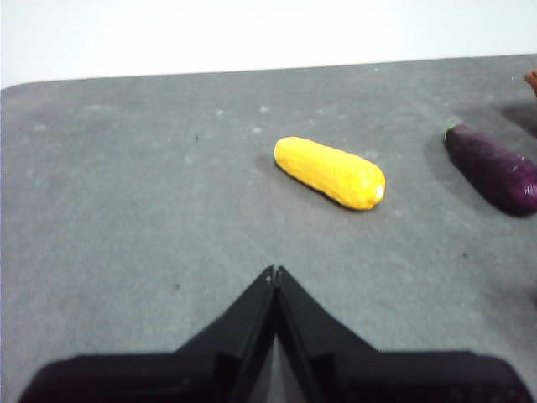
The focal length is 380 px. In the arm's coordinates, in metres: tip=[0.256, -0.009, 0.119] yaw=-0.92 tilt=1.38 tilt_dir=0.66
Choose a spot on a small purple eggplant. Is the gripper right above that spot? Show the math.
Small purple eggplant: pixel (494, 168)
Going straight down, the gripper lands: below the picture
Offset right in the picture: about 0.197 m
Offset up in the picture: about 0.214 m
Picture right, in the arm's axes = (cos(yaw), sin(yaw)) = (cos(-0.92), sin(-0.92)) = (0.606, -0.796)
Picture up, in the arm's axes = (-sin(yaw), cos(yaw)) = (0.796, 0.606)
Move = offset right * picture right + offset up * picture up = 0.197 * (0.606, -0.796) + 0.214 * (0.796, 0.606) = (0.290, -0.027) m
Goal = tip + move = (0.256, -0.009) + (0.290, -0.027) = (0.546, -0.036) m
Distance to move = sqrt(0.290^2 + (-0.027)^2) = 0.291 m
Lined up (within 0.02 m)? 0.291 >= 0.02, so no
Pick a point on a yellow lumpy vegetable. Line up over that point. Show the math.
Yellow lumpy vegetable: pixel (329, 172)
Going straight down, the gripper lands: below the picture
Offset right in the picture: about 0.048 m
Offset up in the picture: about 0.211 m
Picture right, in the arm's axes = (cos(yaw), sin(yaw)) = (cos(-0.92), sin(-0.92)) = (0.606, -0.796)
Picture up, in the arm's axes = (-sin(yaw), cos(yaw)) = (0.796, 0.606)
Move = offset right * picture right + offset up * picture up = 0.048 * (0.606, -0.796) + 0.211 * (0.796, 0.606) = (0.197, 0.090) m
Goal = tip + move = (0.256, -0.009) + (0.197, 0.090) = (0.453, 0.081) m
Distance to move = sqrt(0.197^2 + 0.090^2) = 0.217 m
Lined up already (within 0.02 m)? 0.217 >= 0.02, so no
